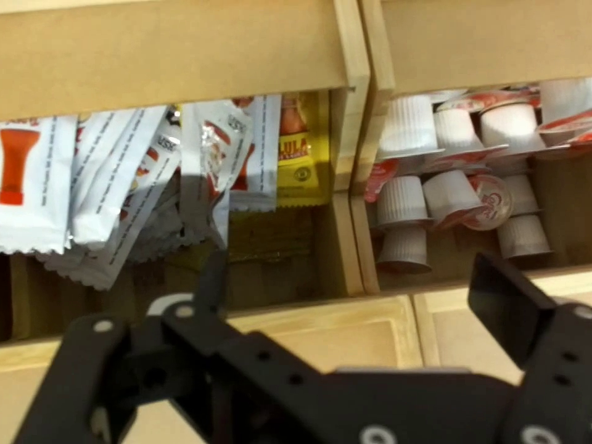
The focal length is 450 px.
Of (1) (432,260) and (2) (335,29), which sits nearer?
(2) (335,29)

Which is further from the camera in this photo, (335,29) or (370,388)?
(335,29)

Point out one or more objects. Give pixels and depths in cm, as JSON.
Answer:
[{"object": "white sachets", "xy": [106, 189], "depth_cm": 17.7}]

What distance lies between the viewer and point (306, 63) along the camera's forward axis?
0.18 metres

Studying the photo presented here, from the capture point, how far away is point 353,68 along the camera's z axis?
185 mm

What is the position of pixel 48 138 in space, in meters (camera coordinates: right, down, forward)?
(-0.096, -0.033, 0.169)

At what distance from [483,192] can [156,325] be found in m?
0.24

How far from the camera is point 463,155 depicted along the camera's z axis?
25.4 cm

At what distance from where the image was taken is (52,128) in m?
0.17

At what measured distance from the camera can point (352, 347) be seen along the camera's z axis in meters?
0.16

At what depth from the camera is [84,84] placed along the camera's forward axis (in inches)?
6.70

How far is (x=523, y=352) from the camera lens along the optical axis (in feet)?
0.44

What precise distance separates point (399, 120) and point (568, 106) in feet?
0.24

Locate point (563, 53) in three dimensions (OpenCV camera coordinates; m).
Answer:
(0.114, -0.072, 0.203)

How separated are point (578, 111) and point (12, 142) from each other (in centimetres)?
23.8

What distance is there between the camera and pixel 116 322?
0.11 m

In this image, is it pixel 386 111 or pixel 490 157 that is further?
pixel 490 157

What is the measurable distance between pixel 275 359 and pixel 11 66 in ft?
0.52
